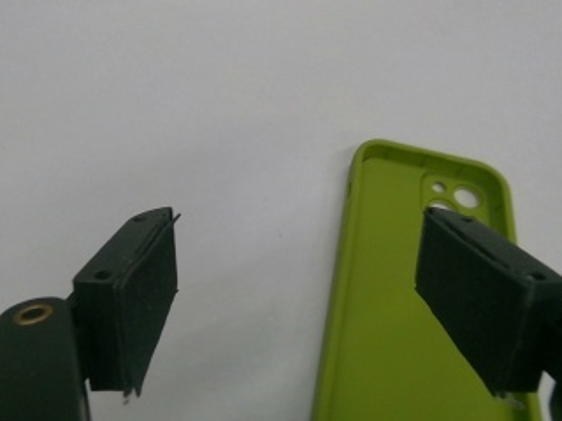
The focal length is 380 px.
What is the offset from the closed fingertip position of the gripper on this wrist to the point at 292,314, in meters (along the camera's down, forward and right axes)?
(0.035, 0.041, 0.002)

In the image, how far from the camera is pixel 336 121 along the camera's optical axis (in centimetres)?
22.0

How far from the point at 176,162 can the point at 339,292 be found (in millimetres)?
102

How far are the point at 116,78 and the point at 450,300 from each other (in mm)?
213

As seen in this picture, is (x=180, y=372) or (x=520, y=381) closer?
(x=520, y=381)

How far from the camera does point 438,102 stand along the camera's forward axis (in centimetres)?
23.8

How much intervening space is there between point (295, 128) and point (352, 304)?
0.10 metres

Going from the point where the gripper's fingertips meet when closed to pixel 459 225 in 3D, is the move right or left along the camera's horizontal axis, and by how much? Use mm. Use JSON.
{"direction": "right", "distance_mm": 40}

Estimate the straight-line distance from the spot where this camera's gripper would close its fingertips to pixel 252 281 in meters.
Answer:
0.05

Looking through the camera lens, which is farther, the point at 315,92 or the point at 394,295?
the point at 315,92

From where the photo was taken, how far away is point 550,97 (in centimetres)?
25.2

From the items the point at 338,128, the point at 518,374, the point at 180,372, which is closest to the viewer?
the point at 518,374

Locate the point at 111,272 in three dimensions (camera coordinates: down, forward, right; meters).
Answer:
(0.011, 0.067, -0.031)

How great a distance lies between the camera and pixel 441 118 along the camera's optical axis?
231mm

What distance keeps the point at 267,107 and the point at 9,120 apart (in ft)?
0.46

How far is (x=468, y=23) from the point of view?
0.29 m

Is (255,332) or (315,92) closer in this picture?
(255,332)

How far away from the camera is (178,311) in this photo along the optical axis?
15.0 centimetres

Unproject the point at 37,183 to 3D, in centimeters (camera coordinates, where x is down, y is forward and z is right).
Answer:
(-1.3, 17.5, -11.7)

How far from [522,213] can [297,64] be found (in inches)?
6.02

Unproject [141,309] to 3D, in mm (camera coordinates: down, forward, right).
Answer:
(20, 74, -28)

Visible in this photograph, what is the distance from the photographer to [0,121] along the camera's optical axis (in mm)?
193

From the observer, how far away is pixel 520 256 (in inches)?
3.12

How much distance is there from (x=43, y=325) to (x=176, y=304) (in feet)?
0.31

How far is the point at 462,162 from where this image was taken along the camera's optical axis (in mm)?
199

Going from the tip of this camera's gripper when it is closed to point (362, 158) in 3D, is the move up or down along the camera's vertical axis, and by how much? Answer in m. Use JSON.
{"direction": "up", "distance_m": 0.034}

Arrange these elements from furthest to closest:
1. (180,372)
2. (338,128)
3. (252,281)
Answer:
(338,128) → (252,281) → (180,372)
